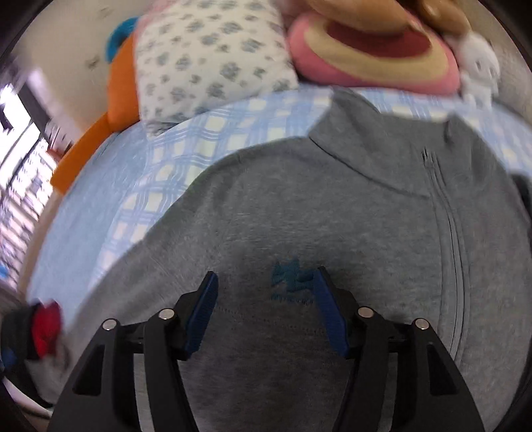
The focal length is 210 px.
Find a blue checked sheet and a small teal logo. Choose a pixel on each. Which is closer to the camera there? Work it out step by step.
Blue checked sheet: pixel (133, 177), depth ~ 34.3 cm
Small teal logo: pixel (294, 282), depth ~ 12.2 cm
Compare the depths: 12.2 < 34.3
Closer: small teal logo
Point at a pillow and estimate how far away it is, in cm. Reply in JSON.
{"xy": [205, 54], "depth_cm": 26.9}
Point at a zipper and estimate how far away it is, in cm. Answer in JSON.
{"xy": [431, 164], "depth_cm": 13.7}
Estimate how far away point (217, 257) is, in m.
0.151
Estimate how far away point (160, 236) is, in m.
0.198
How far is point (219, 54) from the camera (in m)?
0.268
